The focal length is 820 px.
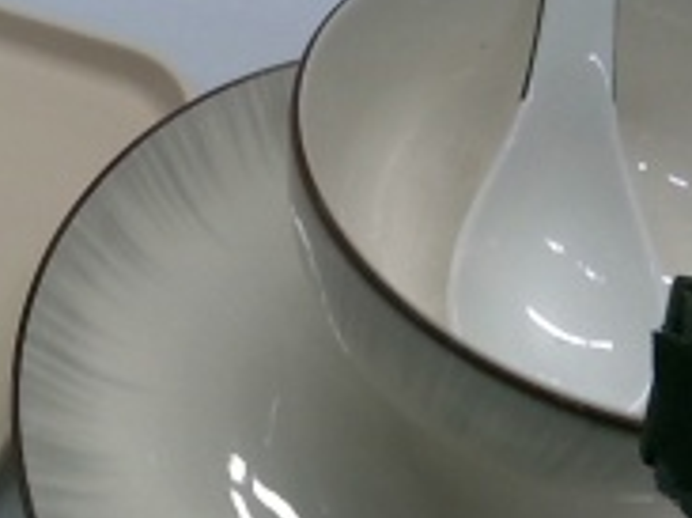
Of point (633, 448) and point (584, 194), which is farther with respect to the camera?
point (584, 194)

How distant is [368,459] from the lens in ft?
0.591

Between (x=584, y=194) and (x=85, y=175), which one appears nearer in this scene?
(x=584, y=194)

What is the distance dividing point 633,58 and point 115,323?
12.5 centimetres

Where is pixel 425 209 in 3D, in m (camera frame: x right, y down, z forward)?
(0.016, -0.011, 0.184)

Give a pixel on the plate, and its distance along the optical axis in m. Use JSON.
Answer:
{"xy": [149, 376], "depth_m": 0.180}

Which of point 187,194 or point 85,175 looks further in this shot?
point 85,175

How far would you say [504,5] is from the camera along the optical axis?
0.183 meters

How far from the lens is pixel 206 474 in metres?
0.172

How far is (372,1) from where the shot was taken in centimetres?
16.8

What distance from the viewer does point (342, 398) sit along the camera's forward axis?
18.7 cm

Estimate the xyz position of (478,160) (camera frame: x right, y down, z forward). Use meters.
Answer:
(0.028, -0.022, 0.189)

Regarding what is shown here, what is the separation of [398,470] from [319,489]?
18mm

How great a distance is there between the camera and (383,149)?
0.585ft

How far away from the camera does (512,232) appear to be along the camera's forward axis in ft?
0.601

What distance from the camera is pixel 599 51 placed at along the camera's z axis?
18.5 centimetres

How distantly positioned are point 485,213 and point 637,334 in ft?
0.124

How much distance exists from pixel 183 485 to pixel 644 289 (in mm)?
102
